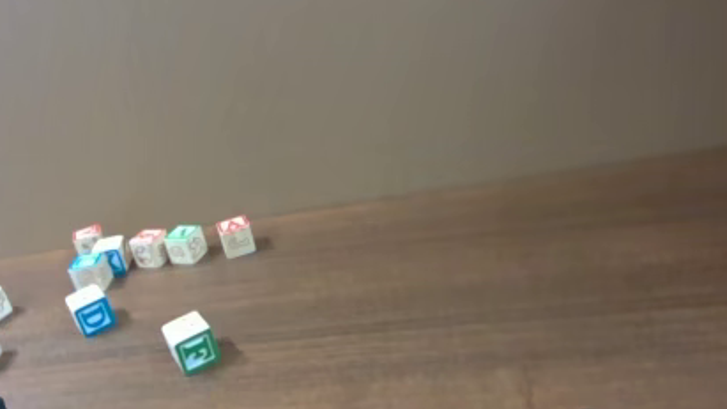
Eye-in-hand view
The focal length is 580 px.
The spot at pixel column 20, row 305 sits 0.538 meters from the camera.
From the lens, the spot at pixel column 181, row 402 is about 0.378 meters away.
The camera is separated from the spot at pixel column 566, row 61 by 0.584 meters.
